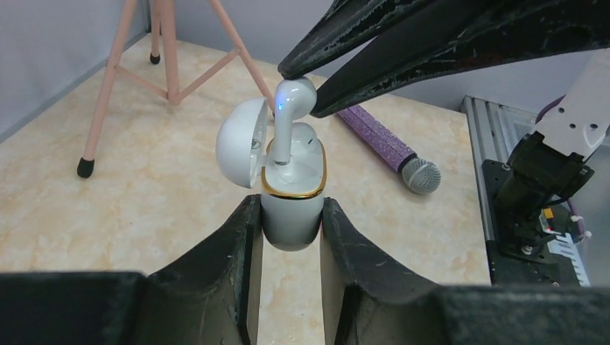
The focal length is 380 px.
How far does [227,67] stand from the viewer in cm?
76.4

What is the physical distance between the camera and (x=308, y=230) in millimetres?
129

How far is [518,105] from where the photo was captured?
81.5 centimetres

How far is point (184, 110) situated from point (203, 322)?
0.635 meters

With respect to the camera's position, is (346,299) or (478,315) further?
(346,299)

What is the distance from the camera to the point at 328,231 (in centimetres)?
10.9

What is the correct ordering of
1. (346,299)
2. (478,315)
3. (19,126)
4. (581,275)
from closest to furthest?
(478,315) < (346,299) < (581,275) < (19,126)

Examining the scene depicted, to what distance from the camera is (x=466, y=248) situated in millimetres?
529

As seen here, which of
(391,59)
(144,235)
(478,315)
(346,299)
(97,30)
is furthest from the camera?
(97,30)

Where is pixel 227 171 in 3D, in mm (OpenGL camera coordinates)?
(-25, 0, -121)

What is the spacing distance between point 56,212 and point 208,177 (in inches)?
7.72

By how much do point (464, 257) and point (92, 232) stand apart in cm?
47.8

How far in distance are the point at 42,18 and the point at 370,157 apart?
0.581m

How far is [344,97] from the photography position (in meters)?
0.126

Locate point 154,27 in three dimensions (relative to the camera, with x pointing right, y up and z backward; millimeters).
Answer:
(-261, 250, -632)

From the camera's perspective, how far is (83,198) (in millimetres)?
483

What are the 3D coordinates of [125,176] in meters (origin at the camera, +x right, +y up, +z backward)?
(-0.252, -0.006, -0.520)

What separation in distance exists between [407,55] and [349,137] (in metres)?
0.556

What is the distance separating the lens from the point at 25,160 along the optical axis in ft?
1.676

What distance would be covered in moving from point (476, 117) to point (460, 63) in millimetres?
728

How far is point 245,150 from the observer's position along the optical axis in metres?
0.118

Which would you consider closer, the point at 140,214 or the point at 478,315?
the point at 478,315
